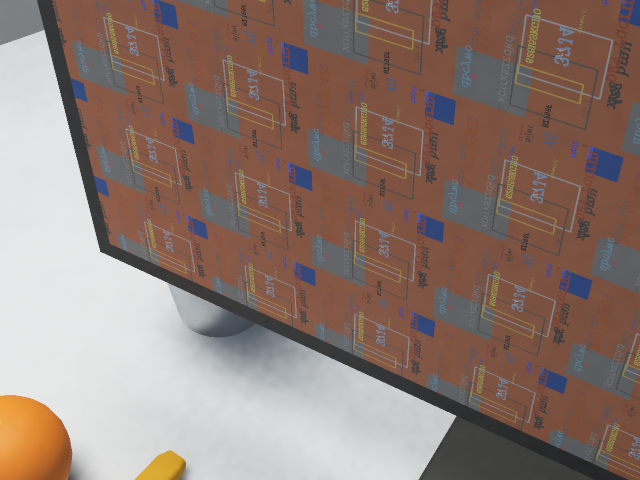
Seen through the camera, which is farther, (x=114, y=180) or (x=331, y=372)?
(x=331, y=372)

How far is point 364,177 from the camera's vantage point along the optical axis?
15.02 inches

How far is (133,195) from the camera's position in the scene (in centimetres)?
47.2

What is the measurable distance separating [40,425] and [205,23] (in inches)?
8.82

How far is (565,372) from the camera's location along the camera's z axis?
15.47 inches

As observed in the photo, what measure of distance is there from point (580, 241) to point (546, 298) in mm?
34

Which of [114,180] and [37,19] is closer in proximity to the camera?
[114,180]

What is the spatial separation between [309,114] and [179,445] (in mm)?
237

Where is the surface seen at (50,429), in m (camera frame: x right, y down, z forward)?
(-0.128, 0.090, 0.496)

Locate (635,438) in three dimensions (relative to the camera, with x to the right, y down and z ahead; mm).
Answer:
(120, 76, 396)

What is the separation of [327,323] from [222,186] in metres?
0.077

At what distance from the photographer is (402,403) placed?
1.831 ft

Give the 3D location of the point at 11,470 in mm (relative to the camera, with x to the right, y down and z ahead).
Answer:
(-142, 106, 478)

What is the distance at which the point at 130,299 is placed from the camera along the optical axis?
24.14 inches

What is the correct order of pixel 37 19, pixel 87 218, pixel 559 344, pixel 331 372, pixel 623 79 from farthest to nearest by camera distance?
pixel 37 19, pixel 87 218, pixel 331 372, pixel 559 344, pixel 623 79

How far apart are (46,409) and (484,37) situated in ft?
0.993

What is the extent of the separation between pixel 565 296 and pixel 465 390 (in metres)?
0.084

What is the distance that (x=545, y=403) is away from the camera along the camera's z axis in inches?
16.20

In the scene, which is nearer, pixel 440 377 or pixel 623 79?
pixel 623 79

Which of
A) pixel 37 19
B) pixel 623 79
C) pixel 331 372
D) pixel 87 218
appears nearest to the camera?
pixel 623 79

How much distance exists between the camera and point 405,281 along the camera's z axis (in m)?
0.408

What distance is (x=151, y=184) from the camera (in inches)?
18.04

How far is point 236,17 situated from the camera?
1.190 feet
